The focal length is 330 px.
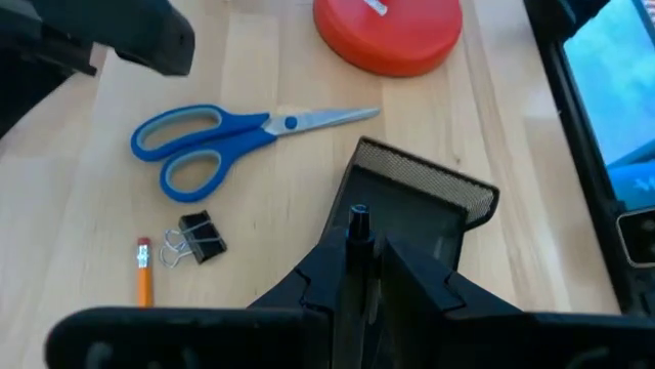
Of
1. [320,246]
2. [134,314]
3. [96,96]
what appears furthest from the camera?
[96,96]

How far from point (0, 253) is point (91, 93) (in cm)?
12.8

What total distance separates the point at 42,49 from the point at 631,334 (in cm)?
18.0

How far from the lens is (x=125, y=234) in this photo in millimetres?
226

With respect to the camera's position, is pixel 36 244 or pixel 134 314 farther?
pixel 36 244

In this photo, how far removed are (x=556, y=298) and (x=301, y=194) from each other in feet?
0.724

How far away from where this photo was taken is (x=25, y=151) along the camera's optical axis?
9.24 inches

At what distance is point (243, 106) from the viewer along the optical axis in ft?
0.911

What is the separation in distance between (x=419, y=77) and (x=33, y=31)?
11.24 inches

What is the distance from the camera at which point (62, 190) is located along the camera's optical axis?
9.04 inches

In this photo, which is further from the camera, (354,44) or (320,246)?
(354,44)

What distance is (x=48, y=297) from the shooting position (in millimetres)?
206

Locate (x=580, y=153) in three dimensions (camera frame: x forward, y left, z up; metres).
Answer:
(0.316, -0.241, 0.034)

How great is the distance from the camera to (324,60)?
30.9 cm

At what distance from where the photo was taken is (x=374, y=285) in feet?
0.325

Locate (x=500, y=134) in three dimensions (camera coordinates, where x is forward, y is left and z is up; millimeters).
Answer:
(314, -162, 51)

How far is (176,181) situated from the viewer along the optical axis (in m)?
0.244

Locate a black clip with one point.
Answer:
[201,238]

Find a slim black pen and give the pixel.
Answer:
(357, 228)
